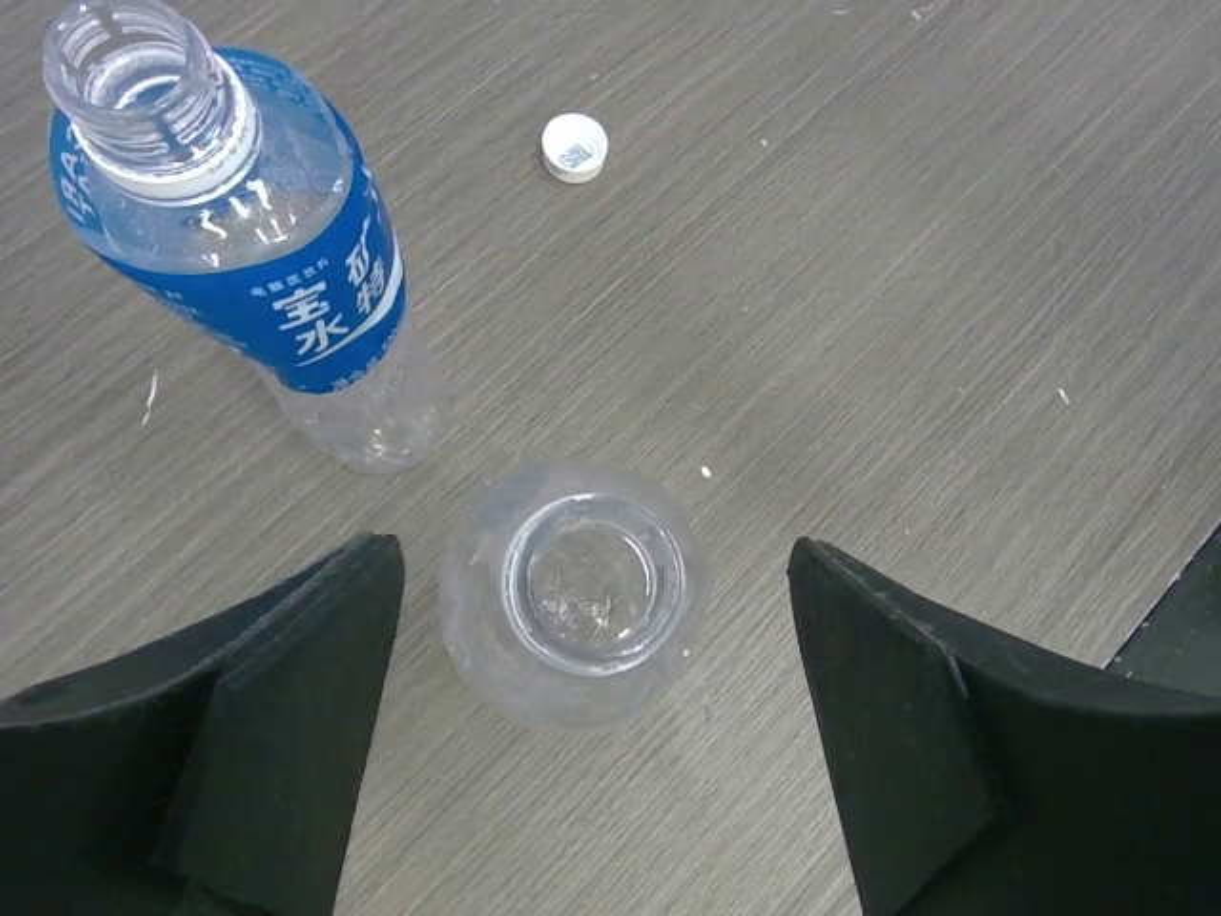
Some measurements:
Prompt: Starting at the labelled bottle at [269, 250] in the picture, which horizontal direction leads away from the loose cap at [575, 145], left or right?
Response: left

Prompt: To help a person at the camera spot the plain bottle at [575, 598], should I tell them it's right or left of the labelled bottle at [269, 250]?
Response: right

Prompt: Pulled directly away from the camera, would the plain bottle at [575, 598] lead the way ahead of the labelled bottle at [269, 250]?
Response: yes

Prompt: Which of the labelled bottle at [269, 250] or the loose cap at [575, 145] could the wrist camera touch with a shorter straight move?
Response: the labelled bottle

